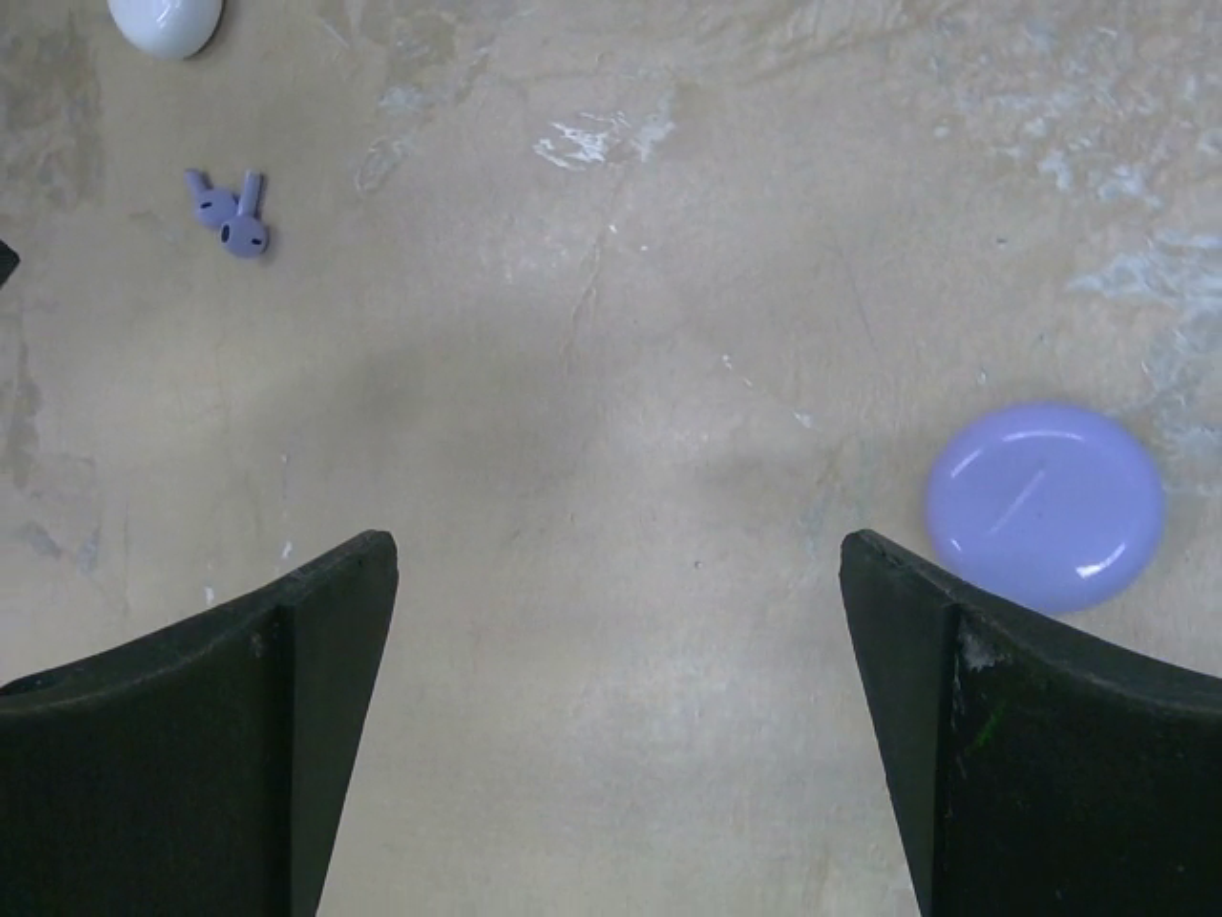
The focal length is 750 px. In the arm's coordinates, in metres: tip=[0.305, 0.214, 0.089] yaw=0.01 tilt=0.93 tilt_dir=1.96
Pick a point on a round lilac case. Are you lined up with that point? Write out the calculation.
Round lilac case: at (1045, 507)
Spot straight below the gripper: (737, 510)
Error right in the picture ~ 0.077 m
Error up in the picture ~ 0.005 m
Picture right, in the arm's axes = (cos(yaw), sin(yaw)) = (cos(0.01), sin(0.01)) = (1.000, 0.010)
Picture up, in the arm's axes = (-sin(yaw), cos(yaw)) = (-0.010, 1.000)
Move = error right * picture right + error up * picture up = 0.077 * (1.000, 0.010) + 0.005 * (-0.010, 1.000) = (0.077, 0.006) m
Target = tip + move = (0.305, 0.214) + (0.077, 0.006) = (0.382, 0.220) m
Distance to move = sqrt(0.077**2 + 0.006**2) = 0.077 m
Lined up (within 0.02 m)? 0.077 >= 0.02, so no
